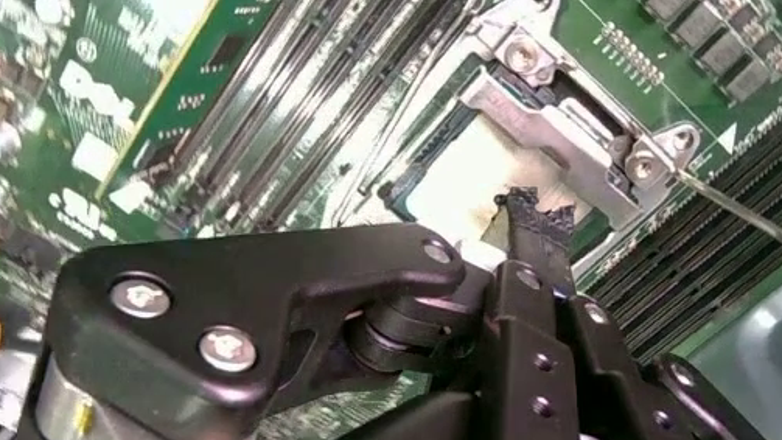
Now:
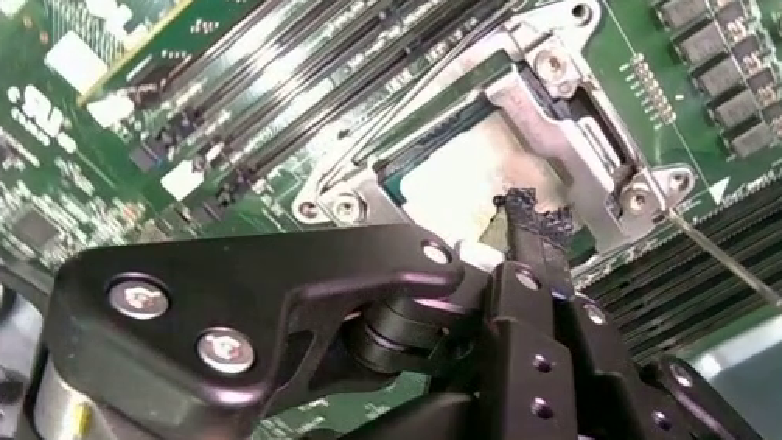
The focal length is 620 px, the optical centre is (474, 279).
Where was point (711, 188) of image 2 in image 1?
[719, 139]
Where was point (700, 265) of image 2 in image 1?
[727, 219]
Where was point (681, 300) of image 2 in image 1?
[717, 258]
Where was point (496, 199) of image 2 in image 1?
[497, 198]
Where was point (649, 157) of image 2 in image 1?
[647, 122]
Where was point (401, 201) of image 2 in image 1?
[411, 219]
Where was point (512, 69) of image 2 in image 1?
[481, 70]
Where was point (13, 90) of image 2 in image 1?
[53, 197]
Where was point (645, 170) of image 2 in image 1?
[644, 136]
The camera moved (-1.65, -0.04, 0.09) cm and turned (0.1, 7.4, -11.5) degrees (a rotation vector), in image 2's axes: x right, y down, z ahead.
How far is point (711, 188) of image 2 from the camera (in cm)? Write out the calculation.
In image 1: (719, 139)
Lens distortion: small
Without the rotation = (719, 139) rotated by (-0.1, -7.4, 11.5) degrees = (652, 188)
Disparity in x = 652 - 711 = -59 px
Pixels from centre = 652 - 474 = 178 px
Depth = (focal length × move right - pixels from centre × move ahead) / disparity = (620 × (-1.65) - 178 × 0.09) / (-59) = (-1023 - 16.02) / (-59) = -1039.02 / (-59) = 17.6 cm
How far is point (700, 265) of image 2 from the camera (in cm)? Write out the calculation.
In image 1: (727, 219)
Lens distortion: small
Without the rotation = (727, 219) rotated by (-0.1, -7.4, 11.5) degrees = (645, 264)
Disparity in x = 645 - 700 = -55 px
Pixels from centre = 645 - 474 = 171 px
Depth = (focal length × move right - pixels from centre × move ahead) / disparity = (620 × (-1.65) - 171 × 0.09) / (-55) = (-1023 - 15.39) / (-55) = -1038.39 / (-55) = 18.9 cm
